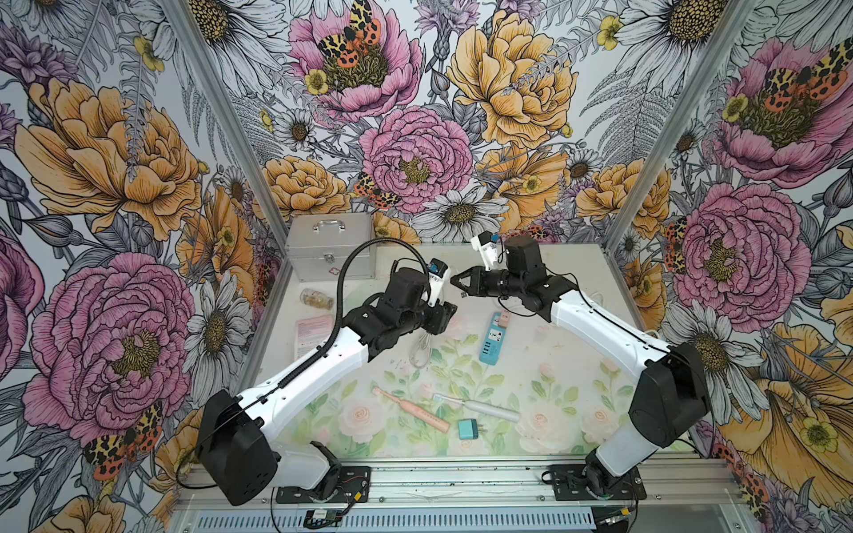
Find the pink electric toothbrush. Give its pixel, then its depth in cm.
(435, 420), 82.6 cm
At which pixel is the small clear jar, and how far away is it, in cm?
(308, 296), 104.6 cm
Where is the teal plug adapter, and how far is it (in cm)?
(468, 428), 81.3 cm
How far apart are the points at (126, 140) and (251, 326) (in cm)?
58.2
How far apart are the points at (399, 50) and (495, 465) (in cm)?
100.3
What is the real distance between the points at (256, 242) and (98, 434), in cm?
62.7
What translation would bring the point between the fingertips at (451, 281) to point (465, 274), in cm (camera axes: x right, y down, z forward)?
3.1, -1.7, -3.7
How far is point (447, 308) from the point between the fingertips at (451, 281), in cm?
12.4
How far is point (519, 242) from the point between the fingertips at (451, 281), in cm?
21.3
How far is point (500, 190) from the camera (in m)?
1.097
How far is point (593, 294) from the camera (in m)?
1.092
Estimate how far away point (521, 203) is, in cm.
113.9
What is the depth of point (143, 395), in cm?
65.2
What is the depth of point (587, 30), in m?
0.774
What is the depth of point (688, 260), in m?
0.899
